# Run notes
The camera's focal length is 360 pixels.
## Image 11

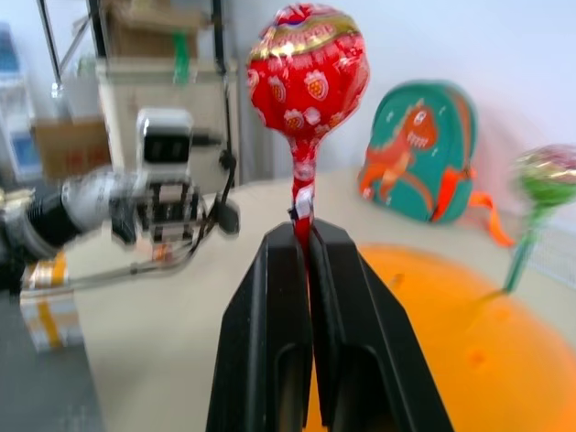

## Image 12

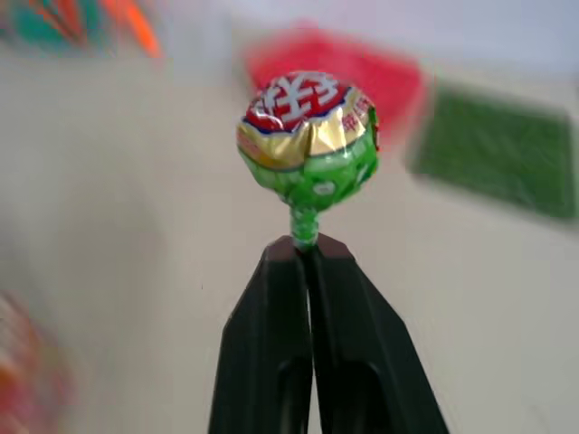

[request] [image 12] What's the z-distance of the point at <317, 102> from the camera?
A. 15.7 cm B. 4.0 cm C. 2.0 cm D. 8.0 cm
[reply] D
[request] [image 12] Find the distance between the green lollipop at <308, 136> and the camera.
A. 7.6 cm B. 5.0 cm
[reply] A
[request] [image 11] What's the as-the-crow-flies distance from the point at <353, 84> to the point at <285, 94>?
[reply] 1.8 cm.
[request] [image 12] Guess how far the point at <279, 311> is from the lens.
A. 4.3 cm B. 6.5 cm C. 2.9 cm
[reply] B
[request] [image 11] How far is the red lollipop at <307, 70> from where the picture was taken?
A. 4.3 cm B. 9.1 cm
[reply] B
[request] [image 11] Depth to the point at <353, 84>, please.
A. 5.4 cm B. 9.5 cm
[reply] B
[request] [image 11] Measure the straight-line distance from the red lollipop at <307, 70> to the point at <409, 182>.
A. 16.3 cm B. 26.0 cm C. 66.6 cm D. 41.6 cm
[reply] C
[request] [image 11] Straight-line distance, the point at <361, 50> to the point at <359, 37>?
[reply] 0.4 cm.
